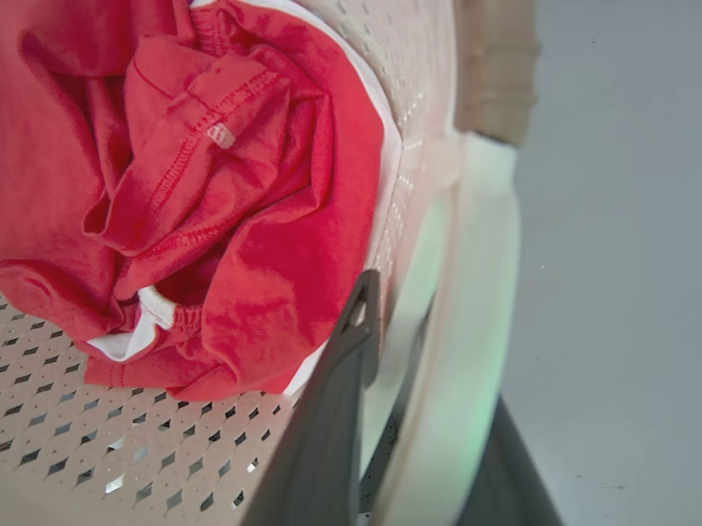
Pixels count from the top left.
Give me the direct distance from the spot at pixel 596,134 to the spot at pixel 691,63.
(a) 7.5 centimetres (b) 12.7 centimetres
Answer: (b)
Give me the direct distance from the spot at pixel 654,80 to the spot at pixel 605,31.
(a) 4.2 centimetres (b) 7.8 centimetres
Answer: (b)
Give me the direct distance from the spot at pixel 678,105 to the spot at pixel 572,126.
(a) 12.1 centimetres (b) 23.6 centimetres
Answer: (a)
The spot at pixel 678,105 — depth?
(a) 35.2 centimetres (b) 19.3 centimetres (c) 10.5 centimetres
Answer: (a)
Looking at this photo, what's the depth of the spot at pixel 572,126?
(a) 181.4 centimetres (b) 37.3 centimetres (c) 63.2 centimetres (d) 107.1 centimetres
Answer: (b)
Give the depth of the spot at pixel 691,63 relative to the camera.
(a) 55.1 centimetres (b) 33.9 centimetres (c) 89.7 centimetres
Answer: (b)
